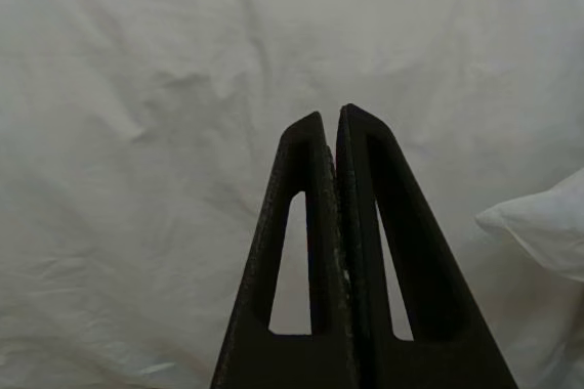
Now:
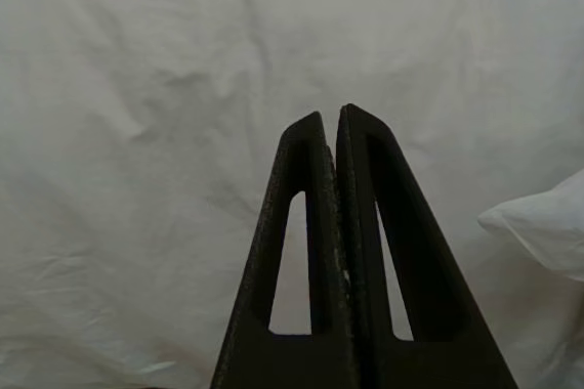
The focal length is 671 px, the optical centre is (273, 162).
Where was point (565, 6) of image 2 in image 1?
[562, 8]
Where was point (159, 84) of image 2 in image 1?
[159, 85]
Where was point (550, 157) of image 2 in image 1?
[548, 157]
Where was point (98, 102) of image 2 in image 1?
[98, 104]
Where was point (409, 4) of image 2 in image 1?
[407, 6]
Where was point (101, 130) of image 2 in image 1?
[101, 131]
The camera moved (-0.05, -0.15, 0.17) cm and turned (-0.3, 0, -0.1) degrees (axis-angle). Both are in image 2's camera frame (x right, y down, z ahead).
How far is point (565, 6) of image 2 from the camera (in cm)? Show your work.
Match in image 1: (562, 8)
Lens distortion: small
With the camera's turn undone = (562, 8) rotated by (0.3, 0, 0.1) degrees = (563, 5)
Disparity in x = 563 - 565 = -2 px, too small to triangulate
Depth by eye ≈ 45.9 cm
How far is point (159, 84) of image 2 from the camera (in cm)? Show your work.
Match in image 1: (159, 85)
Lens distortion: small
With the camera's turn undone = (159, 85) rotated by (0.3, 0, 0.1) degrees = (159, 81)
Disparity in y = 81 - 84 = -3 px, too small to triangulate
Depth by eye ≈ 46.6 cm
